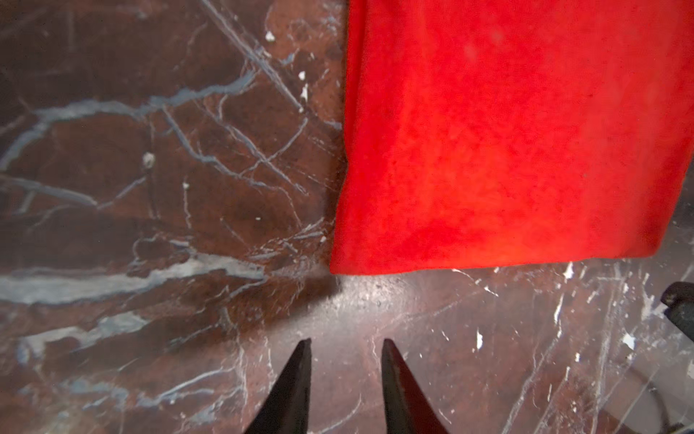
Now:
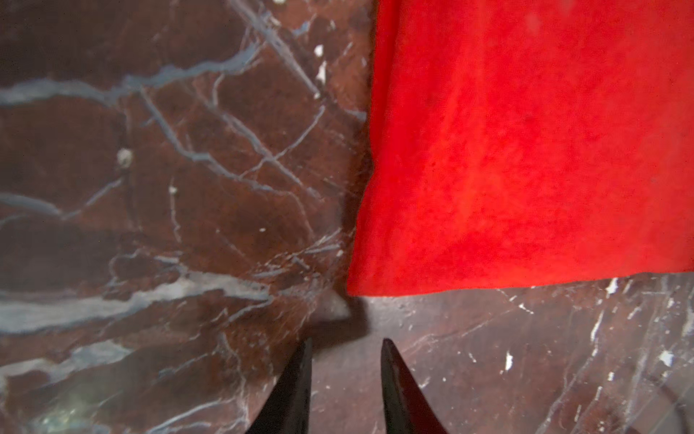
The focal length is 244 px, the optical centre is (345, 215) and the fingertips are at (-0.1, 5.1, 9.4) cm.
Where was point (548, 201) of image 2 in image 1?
[496, 194]
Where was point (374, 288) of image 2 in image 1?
[351, 268]
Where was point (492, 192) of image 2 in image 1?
[448, 186]
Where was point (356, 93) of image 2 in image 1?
[333, 108]
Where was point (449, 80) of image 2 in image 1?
[401, 97]
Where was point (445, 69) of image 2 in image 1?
[397, 88]
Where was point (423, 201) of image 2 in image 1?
[389, 194]
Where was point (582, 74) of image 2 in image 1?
[515, 91]
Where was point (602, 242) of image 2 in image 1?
[546, 229]
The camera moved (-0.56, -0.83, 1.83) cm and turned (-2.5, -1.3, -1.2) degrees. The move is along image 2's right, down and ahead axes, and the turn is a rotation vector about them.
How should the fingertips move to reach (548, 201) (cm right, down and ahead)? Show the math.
In image 1: (496, 194)
Lens distortion: small
With the camera's turn undone = (496, 194) rotated by (2.5, 1.3, 1.2) degrees = (505, 186)
Disparity in x = 505 - 548 = -43 px
Pixels from centre = 505 - 345 = 160 px
Depth = (focal length * move right - pixels from centre * move ahead) / disparity = (244 * (-0.56) - 160 * 1.83) / (-43) = (-136.64 - 292.8) / (-43) = -429.44 / (-43) = 10.0 cm
Right of the camera = (x - centre x) * depth / focal length = (548 - 345) * 10.0 / 244 = 8.3 cm
Down from the camera = (y - centre y) * depth / focal length = (201 - 215) * 10.0 / 244 = -0.6 cm
Offset = (right, down, depth) - fingertips = (8.3, -0.6, 10.0) - (-0.1, 5.1, 9.4) = (8.4, -5.7, 0.6) cm
Would the fingertips close on that exact spot? no
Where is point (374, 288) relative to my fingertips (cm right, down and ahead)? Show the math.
In image 1: (351, 268)
Lens distortion: small
With the camera's turn undone = (351, 268) rotated by (2.5, 1.3, 1.2) degrees = (355, 257)
Disparity in y = 257 - 288 = -31 px
Pixels from centre = 257 - 215 = 42 px
Depth = (focal length * move down - pixels from centre * move ahead) / disparity = (244 * (-0.83) - 42 * 1.83) / (-31) = (-202.52 - 76.86) / (-31) = -279.38 / (-31) = 9.0 cm
Right of the camera ~ 1.0 cm
Down from the camera ~ 2.5 cm
Offset = (right, down, depth) - fingertips = (1.0, 2.5, 9.0) - (-0.1, 5.1, 9.4) = (1.1, -2.6, -0.4) cm
Would the fingertips close on that exact spot? no
